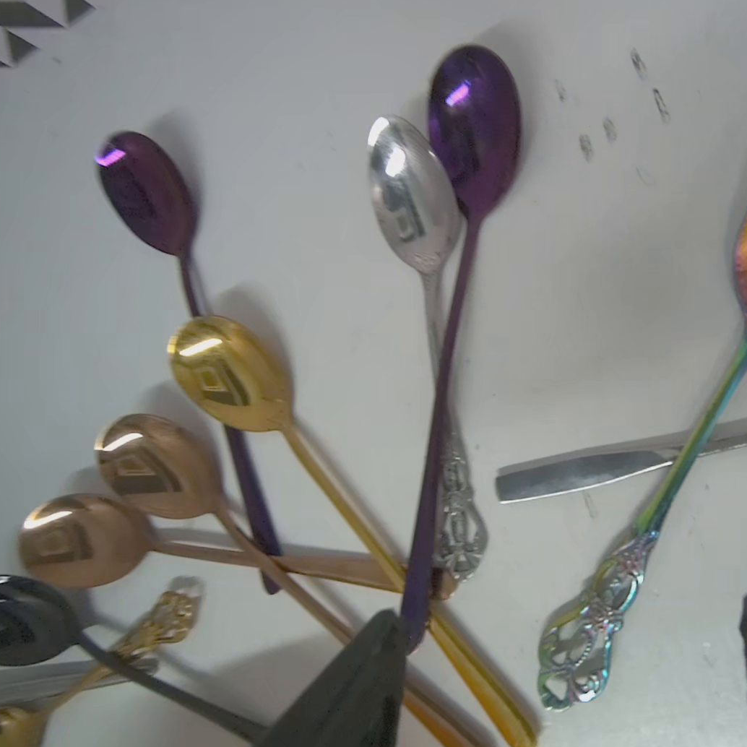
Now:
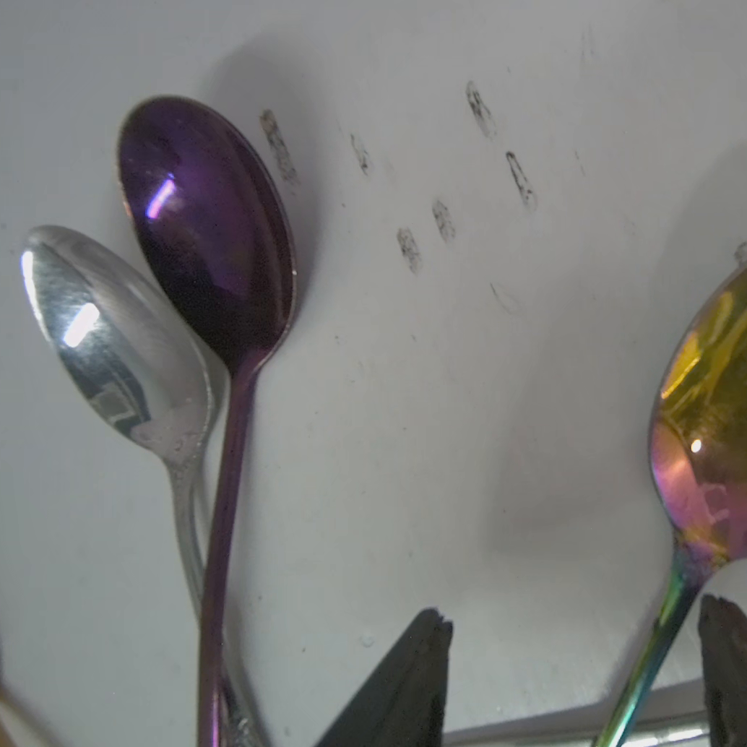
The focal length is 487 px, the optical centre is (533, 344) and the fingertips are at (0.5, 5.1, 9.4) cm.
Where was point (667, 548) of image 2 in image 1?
[739, 327]
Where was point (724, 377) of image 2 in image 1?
out of view
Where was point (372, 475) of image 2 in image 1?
[549, 286]
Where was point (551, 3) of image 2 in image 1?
[690, 0]
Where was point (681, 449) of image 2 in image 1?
out of view
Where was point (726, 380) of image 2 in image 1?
out of view
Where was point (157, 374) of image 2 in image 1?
[431, 207]
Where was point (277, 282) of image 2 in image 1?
[510, 161]
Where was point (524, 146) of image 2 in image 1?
[664, 85]
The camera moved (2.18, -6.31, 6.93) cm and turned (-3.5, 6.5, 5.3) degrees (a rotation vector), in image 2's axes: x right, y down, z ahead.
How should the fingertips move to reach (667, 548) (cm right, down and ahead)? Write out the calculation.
Match in image 1: (739, 327)
Lens distortion: small
Corrected for the turn = (739, 327) rotated by (3.5, -6.5, -5.3) degrees = (674, 283)
Parallax in y = 283 - 548 = -265 px
Pixels from centre = 283 - 344 = -61 px
Depth = (focal length · move down - pixels from centre · move ahead) / parallax = (487 · (-6.31) - (-61) · 6.93) / (-265) = (-3072.97 - (-422.73)) / (-265) = -2650.24 / (-265) = 10.0 cm
Right of the camera ≈ 2.7 cm
Down from the camera ≈ 3.9 cm
From the fingertips = (right, down, depth) - fingertips = (2.7, 3.9, 10.0) - (0.5, 5.1, 9.4) = (2.2, -1.2, 0.6) cm
Between the fingers? maybe
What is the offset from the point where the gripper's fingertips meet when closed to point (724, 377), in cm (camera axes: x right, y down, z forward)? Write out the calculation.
Match in image 1: out of view, so can't triangulate
Estimated depth ≈ 9.2 cm
Right of the camera = (x - centre x) · depth / focal length = (724 - 533) · 9.2 / 487 = 3.6 cm
Down from the camera = (y - centre y) · depth / focal length = (377 - 344) · 9.2 / 487 = 0.6 cm
From the fingertips = (right, down, depth) - fingertips = (3.6, 0.6, 9.2) - (0.5, 5.1, 9.4) = (3.1, -4.5, -0.2) cm
Between the fingers? no
